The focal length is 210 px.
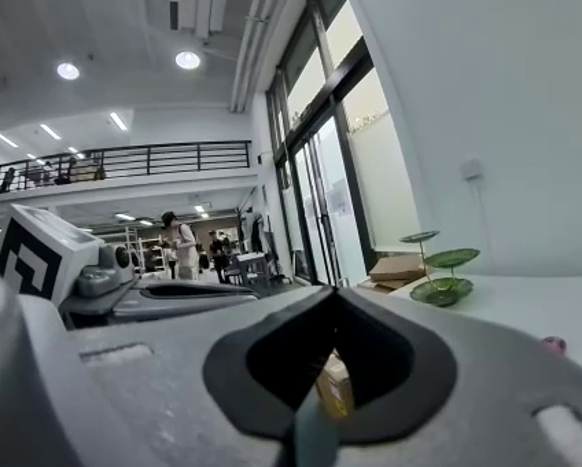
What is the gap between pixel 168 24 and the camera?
2410mm

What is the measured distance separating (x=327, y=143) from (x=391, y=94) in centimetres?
146.3

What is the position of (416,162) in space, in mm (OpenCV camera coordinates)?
(702, -378, 976)

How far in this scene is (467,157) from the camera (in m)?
0.712

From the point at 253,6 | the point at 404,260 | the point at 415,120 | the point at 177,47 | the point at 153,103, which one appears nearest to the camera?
the point at 415,120

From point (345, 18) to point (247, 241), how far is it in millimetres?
4303

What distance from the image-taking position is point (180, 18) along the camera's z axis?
2296 millimetres

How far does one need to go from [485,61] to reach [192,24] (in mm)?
4565

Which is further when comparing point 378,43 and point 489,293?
point 378,43

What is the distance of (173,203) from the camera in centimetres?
495.2

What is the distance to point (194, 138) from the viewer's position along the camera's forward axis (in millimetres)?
4463

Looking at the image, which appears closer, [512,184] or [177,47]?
[512,184]

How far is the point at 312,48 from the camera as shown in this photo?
2.283 m

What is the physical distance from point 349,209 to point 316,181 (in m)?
0.782

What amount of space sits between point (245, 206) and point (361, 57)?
439.6 cm

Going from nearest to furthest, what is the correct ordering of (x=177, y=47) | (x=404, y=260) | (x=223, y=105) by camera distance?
(x=404, y=260), (x=177, y=47), (x=223, y=105)

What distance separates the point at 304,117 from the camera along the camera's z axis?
262.8cm

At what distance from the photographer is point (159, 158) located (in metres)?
4.269

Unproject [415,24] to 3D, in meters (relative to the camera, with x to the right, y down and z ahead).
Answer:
(0.679, -1.188, 0.665)

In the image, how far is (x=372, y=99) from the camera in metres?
1.570

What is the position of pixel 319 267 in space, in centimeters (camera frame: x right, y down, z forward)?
(43.0, 53.4, 328.2)

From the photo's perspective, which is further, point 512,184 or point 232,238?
point 232,238

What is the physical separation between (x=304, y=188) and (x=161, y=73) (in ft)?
14.803
